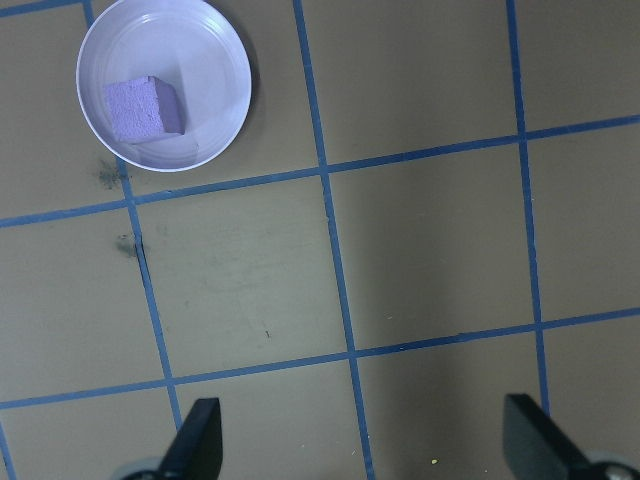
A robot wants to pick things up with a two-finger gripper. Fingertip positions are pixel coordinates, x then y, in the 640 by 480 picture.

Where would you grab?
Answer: [[140, 73], [154, 151]]

